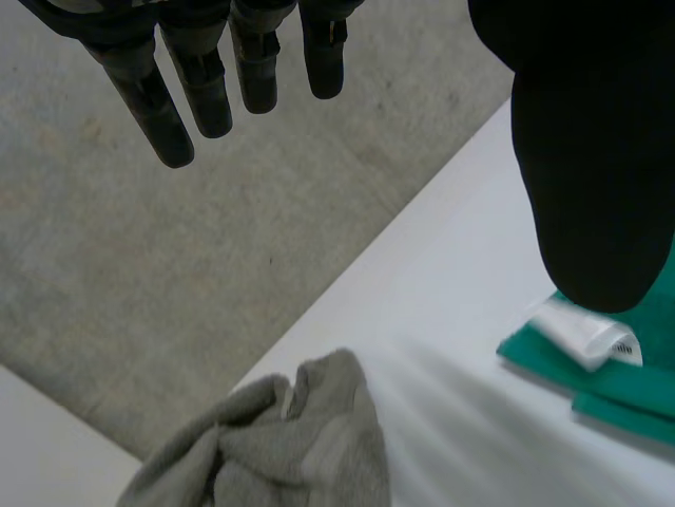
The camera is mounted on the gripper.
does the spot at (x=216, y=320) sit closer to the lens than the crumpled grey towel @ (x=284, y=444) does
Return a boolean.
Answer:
false
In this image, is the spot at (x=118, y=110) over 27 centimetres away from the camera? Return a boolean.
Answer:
true
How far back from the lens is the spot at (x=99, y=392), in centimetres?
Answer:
61.0 centimetres
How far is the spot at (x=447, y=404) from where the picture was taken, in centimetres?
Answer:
29.6 centimetres
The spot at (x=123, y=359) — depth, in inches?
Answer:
24.2 inches
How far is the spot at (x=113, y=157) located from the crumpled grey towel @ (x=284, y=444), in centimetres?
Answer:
47.0 centimetres
